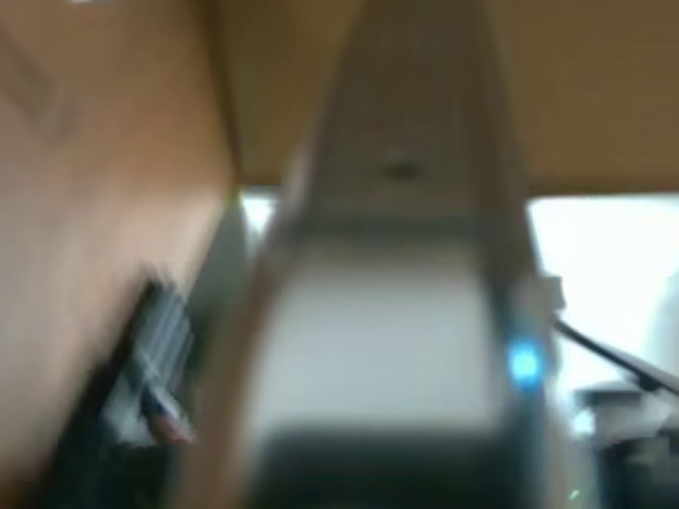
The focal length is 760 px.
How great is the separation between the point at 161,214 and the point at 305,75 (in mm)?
293

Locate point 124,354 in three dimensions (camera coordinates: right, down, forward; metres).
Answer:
(-0.157, 0.074, 0.584)

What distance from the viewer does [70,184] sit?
1.696 feet

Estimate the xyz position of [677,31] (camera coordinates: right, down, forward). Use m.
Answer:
(0.375, -0.248, 0.791)

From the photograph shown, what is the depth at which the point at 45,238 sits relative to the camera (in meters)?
0.481

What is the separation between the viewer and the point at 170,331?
63.4 cm

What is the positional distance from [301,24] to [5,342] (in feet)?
1.749

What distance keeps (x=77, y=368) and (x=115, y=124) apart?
187 mm

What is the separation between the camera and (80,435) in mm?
511

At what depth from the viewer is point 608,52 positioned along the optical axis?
32.04 inches

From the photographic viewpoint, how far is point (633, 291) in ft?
9.452

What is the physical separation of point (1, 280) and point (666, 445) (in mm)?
353

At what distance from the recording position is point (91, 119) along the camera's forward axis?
0.551m

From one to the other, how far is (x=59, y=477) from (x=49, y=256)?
0.134 m

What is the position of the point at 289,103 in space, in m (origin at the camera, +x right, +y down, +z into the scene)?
(-0.057, -0.179, 0.903)

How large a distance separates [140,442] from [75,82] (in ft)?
0.799

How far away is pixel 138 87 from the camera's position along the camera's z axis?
63.3 cm

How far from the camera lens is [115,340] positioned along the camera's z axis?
1.888 ft
